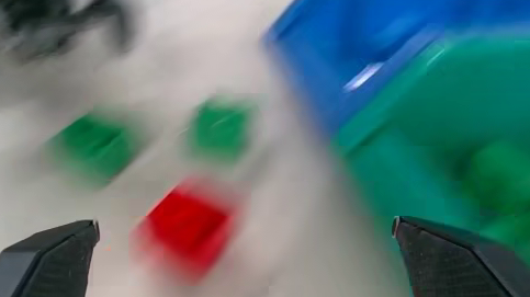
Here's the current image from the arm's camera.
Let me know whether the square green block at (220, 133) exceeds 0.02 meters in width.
yes
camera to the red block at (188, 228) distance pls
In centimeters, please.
About 19.1 centimeters.
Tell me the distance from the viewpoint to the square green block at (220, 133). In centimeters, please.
Roughly 25.3 centimeters from the viewpoint.
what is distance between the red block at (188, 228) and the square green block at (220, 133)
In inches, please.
~3.2 inches
